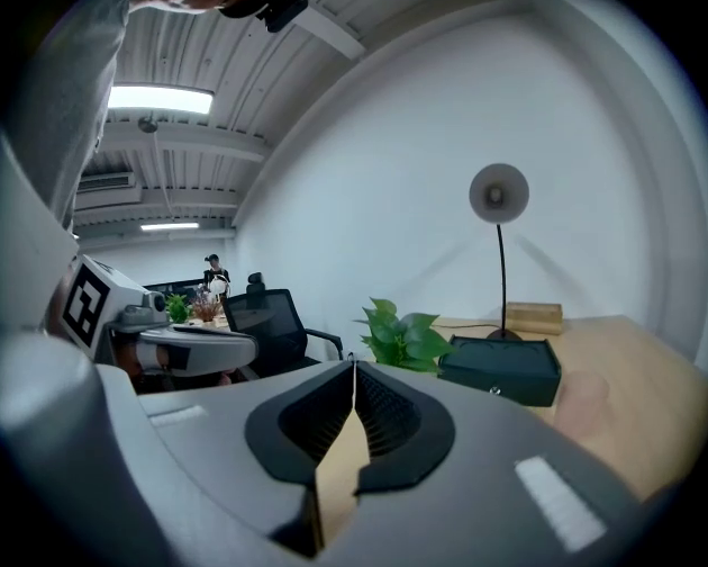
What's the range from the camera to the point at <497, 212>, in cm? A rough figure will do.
32 cm
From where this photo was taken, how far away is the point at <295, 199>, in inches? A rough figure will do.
61 in
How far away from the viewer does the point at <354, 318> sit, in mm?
1183 mm
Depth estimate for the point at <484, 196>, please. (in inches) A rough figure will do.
13 in
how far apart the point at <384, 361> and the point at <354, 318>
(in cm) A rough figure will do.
89 cm
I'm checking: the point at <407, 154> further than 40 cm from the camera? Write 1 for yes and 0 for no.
1
